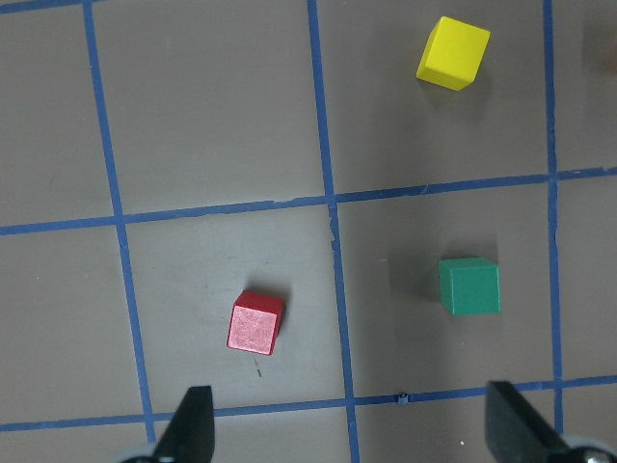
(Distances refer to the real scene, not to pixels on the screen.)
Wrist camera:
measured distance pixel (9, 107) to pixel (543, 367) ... 665 mm
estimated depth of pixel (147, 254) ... 507 mm
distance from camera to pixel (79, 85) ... 484 mm
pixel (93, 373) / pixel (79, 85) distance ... 329 mm
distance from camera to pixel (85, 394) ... 530 mm
